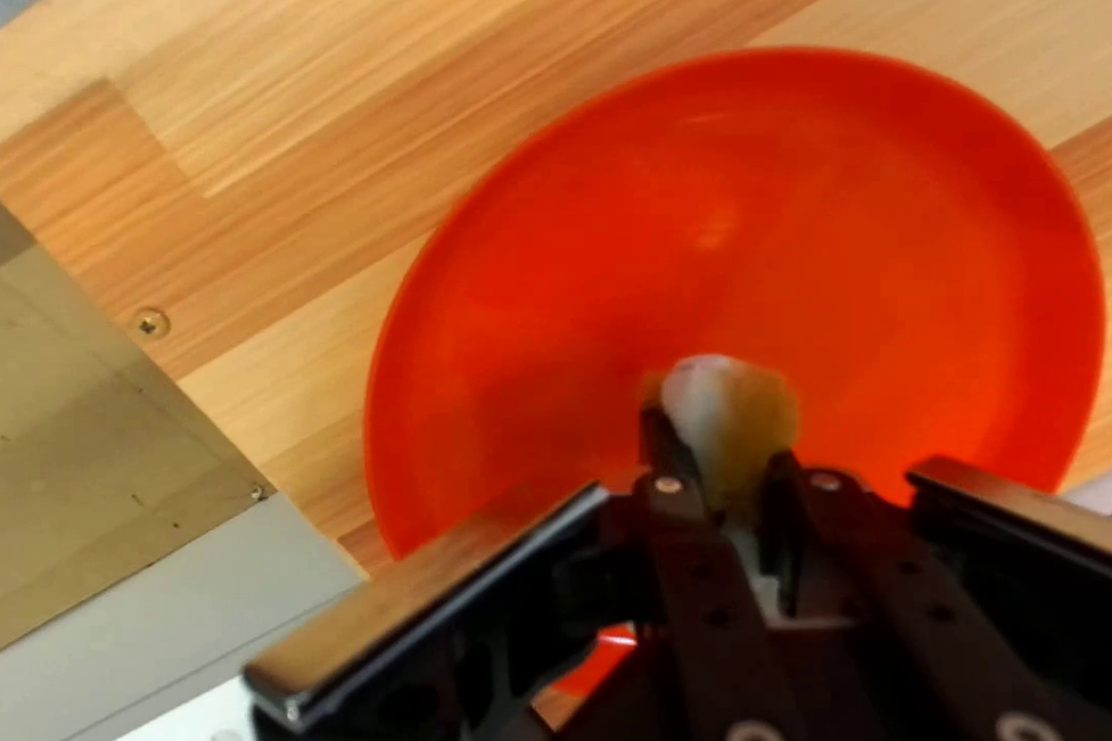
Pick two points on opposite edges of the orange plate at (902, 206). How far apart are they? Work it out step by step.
Physical span: about 15.9 cm
Opposite edges: (385, 322), (1095, 251)
Span in pixels = sqrt((1095 - 385)^2 + (322 - 251)^2) = 714 px
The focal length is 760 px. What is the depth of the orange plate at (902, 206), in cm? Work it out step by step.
Distance = focal length * physical span / span in pixels = 760 * 15.9 / 714 = 16.9 cm
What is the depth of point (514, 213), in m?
0.166
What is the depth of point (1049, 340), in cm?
18.8
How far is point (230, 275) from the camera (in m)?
0.171
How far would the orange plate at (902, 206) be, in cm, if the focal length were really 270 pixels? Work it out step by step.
Distance = focal length * physical span / span in pixels = 270 * 15.9 / 714 = 6.0 cm
